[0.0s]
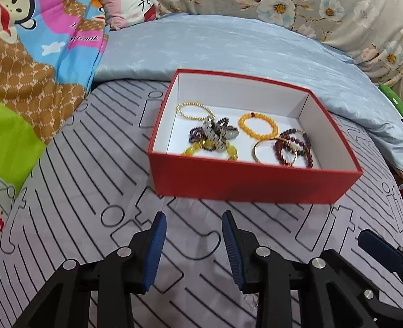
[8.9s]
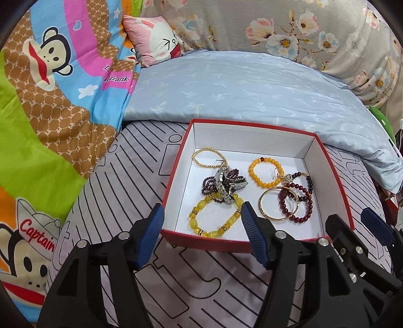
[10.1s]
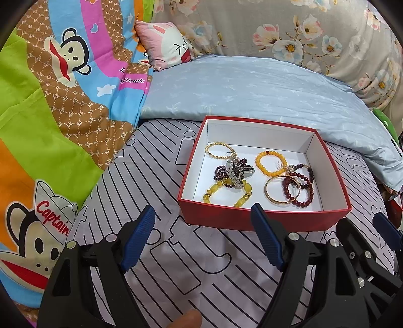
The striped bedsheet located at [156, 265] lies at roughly 0.163 m from the camera.
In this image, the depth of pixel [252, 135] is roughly 0.291 m.
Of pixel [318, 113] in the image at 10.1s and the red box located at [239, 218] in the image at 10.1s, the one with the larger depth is pixel [318, 113] in the image at 10.1s.
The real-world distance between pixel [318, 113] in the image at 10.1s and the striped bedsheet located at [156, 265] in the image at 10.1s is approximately 0.536 m.
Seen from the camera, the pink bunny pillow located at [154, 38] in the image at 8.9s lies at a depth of 0.580 m.
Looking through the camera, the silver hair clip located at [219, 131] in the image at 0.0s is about 0.246 m away.
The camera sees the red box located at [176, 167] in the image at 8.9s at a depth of 0.183 m.
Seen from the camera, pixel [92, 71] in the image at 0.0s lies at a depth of 0.330 m.
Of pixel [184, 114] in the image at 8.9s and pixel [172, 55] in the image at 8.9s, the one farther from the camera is pixel [172, 55] in the image at 8.9s.
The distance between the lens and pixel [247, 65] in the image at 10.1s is 0.721 m.
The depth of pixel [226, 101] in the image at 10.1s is 0.388 m.
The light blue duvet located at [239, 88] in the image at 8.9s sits 0.407 m from the camera.
